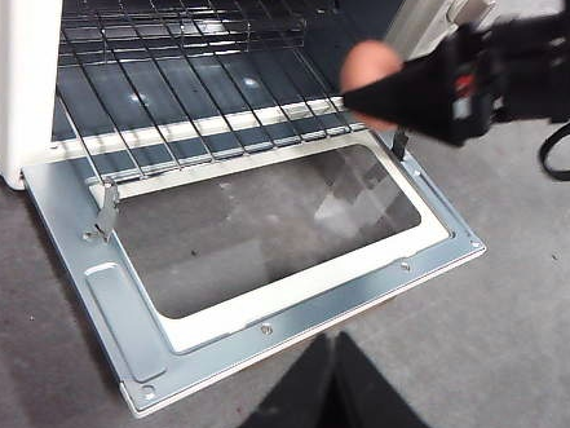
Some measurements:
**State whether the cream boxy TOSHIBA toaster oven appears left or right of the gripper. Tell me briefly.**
Left, that's it.

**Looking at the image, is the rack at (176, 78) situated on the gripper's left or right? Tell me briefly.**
Left, as far as I can tell.

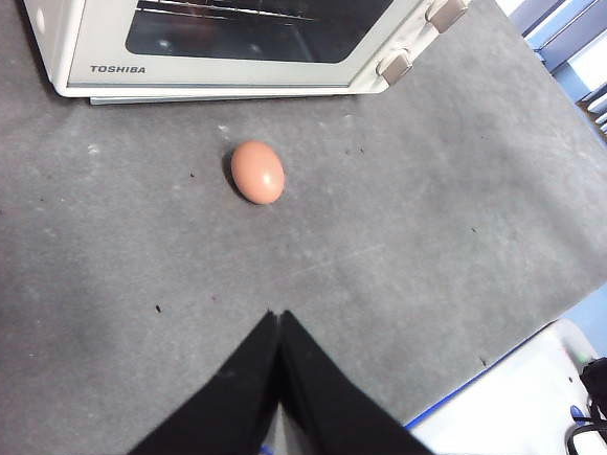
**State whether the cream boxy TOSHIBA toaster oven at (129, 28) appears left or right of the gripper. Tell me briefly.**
Left, that's it.

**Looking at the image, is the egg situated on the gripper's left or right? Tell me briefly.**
Left, as far as I can tell.

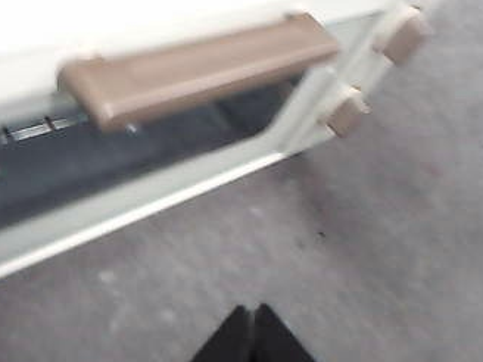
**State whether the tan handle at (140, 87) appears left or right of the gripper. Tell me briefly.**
Left, that's it.

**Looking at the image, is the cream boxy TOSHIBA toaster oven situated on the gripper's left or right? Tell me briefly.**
Left, as far as I can tell.

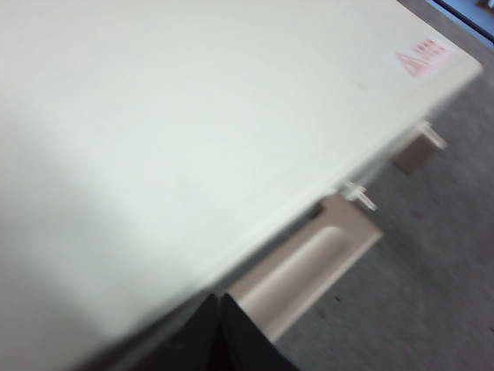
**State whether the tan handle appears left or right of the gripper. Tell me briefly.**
Right, that's it.

